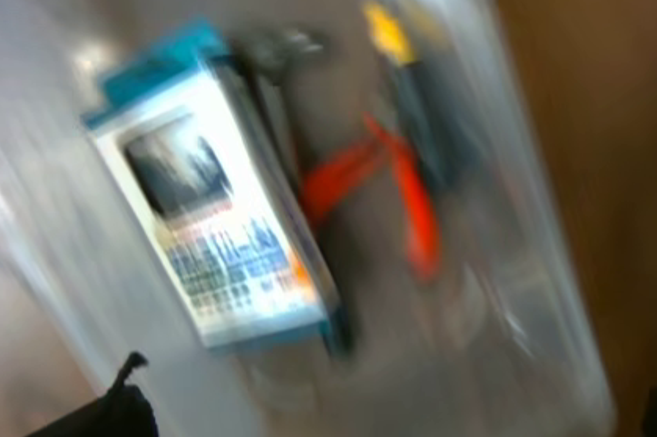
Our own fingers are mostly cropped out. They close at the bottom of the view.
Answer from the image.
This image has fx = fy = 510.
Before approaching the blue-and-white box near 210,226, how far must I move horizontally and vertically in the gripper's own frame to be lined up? left: 0.088 m, down: 0.023 m
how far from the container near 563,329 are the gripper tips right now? 0.264 m
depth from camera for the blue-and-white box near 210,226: 0.242 m
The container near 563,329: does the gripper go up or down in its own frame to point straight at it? down
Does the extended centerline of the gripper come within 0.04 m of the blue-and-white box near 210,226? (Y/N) N
